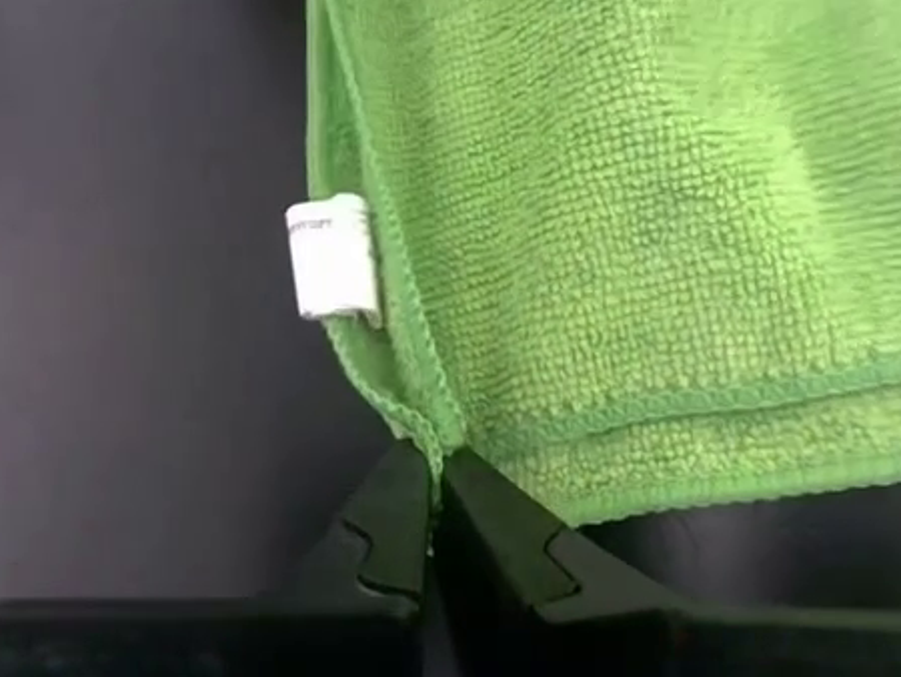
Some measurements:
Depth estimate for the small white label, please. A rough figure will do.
12 centimetres
